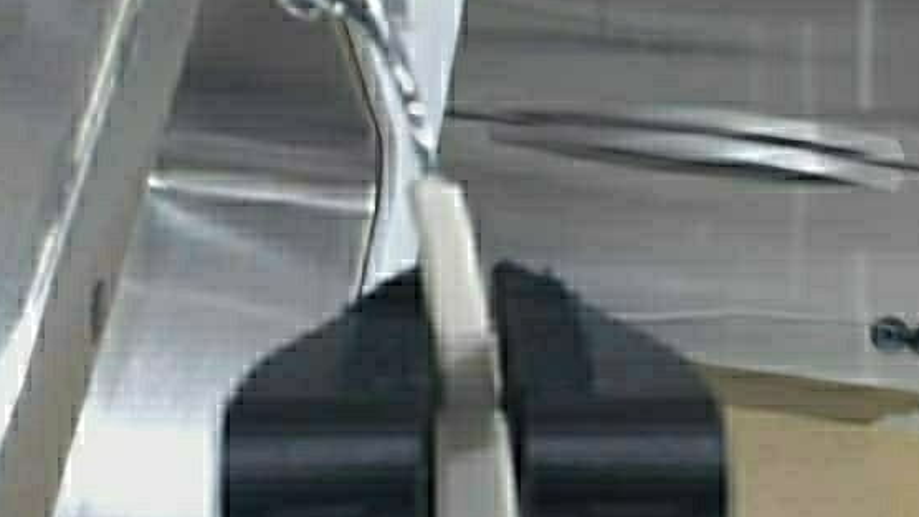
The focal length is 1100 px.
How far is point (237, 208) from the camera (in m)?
0.685
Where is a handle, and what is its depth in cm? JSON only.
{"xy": [638, 149], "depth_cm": 186.1}
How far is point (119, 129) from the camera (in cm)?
32.8
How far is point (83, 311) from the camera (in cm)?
31.9
